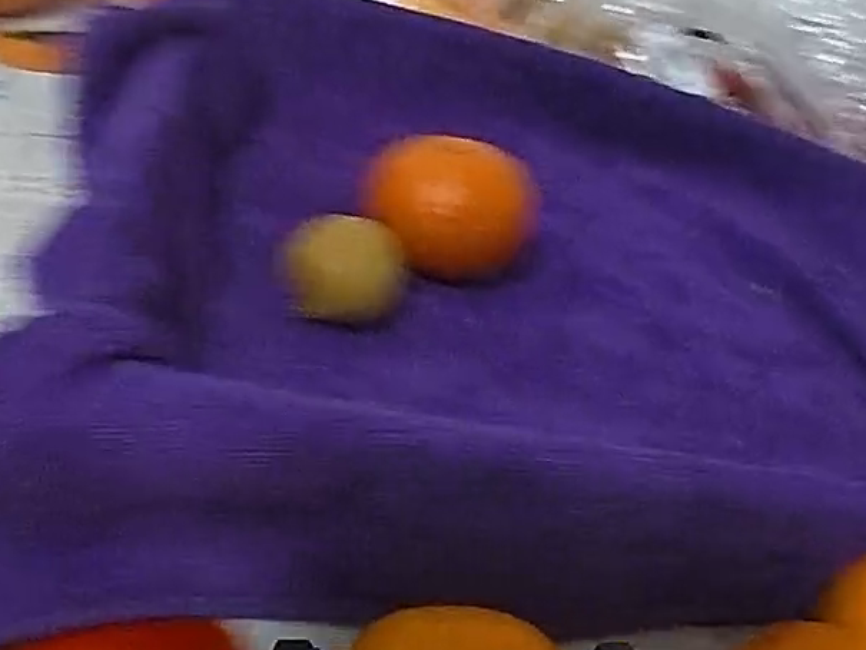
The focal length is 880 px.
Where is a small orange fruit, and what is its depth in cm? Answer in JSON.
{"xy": [463, 201], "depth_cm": 21.3}
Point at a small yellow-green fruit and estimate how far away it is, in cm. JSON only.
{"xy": [342, 267], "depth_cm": 19.2}
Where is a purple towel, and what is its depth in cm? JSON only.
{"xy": [669, 421], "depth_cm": 21.9}
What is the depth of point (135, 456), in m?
0.125
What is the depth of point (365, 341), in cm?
20.2
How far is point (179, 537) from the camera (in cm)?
13.4
